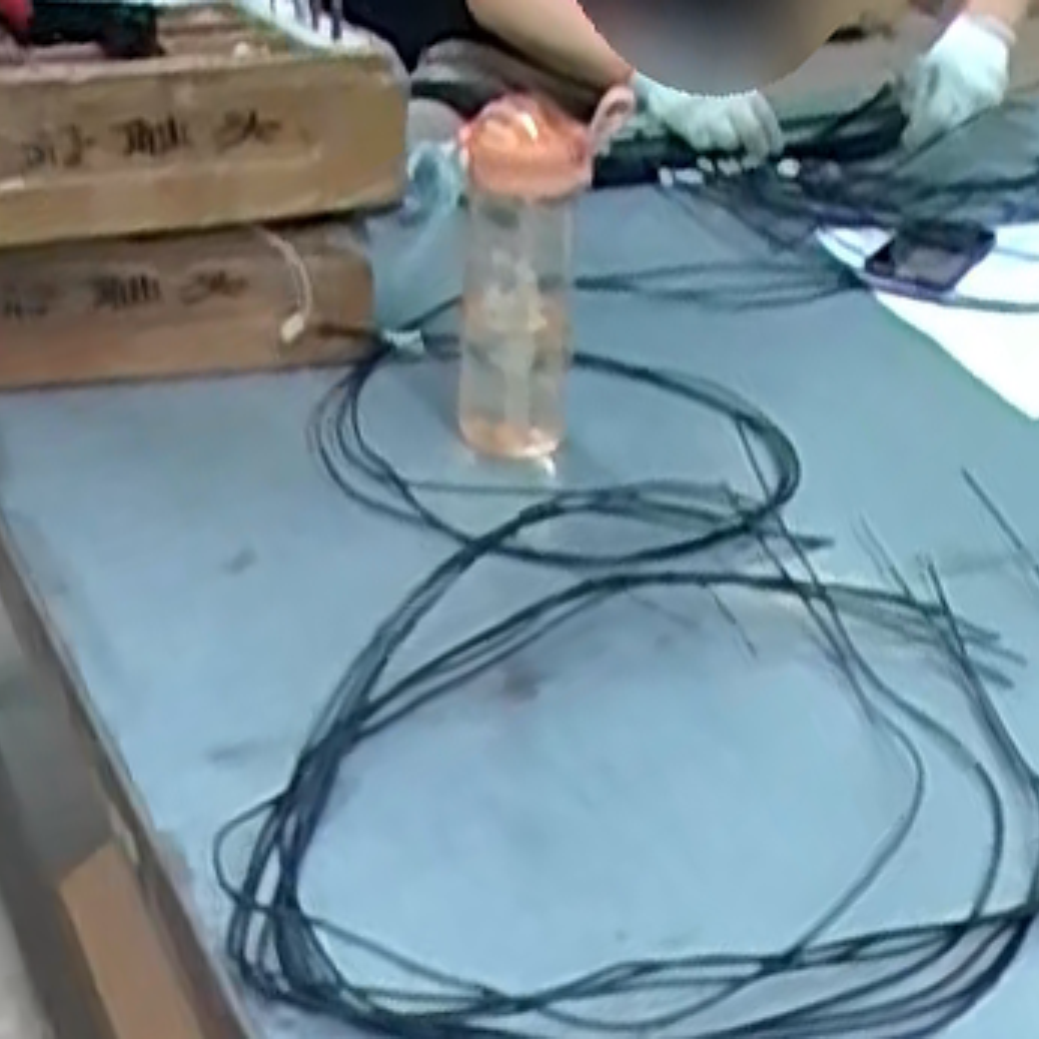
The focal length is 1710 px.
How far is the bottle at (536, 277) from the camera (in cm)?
108.7
